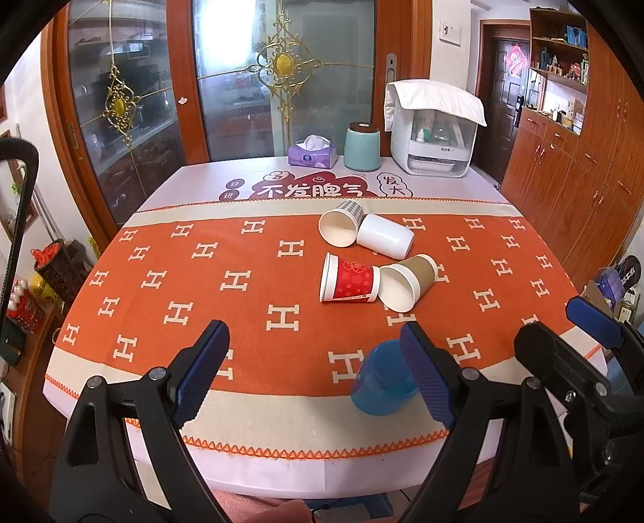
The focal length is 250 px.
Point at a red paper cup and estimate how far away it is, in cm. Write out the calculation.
Position in the image: (347, 280)
Edges: (347, 300), (353, 261)
Apparent size = √((353 − 347)² + (300 − 261)²) = 39 px
Actual size ≈ 5.7 cm
Depth = focal length × actual size ÷ apparent size = 250 × 5.7 ÷ 39 = 36.5 cm
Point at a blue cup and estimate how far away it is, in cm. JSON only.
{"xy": [383, 384], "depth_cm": 19.3}
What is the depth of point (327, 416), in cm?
25.2
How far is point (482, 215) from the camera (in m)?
0.568
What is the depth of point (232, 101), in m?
0.730
